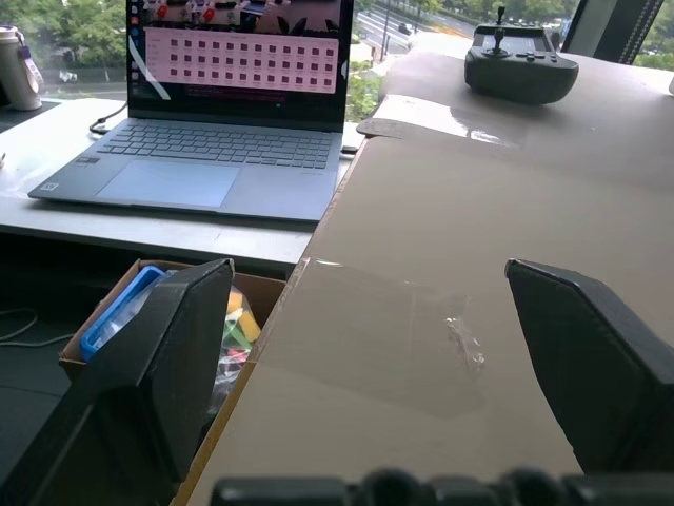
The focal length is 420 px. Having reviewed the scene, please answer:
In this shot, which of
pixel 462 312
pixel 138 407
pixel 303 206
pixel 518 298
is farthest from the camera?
pixel 303 206

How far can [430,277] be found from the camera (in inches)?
7.35

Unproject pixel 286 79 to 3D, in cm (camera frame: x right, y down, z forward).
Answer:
(-7.1, -24.7, 58.2)

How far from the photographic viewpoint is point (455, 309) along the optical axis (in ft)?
0.566

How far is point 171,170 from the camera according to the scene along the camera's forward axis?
18.78 inches

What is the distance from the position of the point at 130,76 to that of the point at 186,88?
0.275 feet

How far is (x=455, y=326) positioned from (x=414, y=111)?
0.249 m

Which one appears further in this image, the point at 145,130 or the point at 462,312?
the point at 145,130

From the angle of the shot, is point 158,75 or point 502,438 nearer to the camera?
point 502,438

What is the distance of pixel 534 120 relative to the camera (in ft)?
1.217

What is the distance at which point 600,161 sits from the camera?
307 millimetres

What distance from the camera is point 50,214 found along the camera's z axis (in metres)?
0.418

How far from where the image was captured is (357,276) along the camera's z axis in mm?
183

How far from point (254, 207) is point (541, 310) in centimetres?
36.3

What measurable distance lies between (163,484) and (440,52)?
0.526 metres

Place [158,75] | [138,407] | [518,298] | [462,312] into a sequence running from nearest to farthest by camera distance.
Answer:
1. [138,407]
2. [518,298]
3. [462,312]
4. [158,75]

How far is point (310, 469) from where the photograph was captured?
0.382 ft

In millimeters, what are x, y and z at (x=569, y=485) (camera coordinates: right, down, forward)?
(26, 26, 46)

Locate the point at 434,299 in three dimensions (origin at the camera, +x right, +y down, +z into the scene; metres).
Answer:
(0.041, 0.019, 0.176)

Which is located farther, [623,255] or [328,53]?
[328,53]

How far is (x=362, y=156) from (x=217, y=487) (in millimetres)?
249

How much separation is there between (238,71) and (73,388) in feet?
1.967

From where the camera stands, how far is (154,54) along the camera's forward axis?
0.578 meters
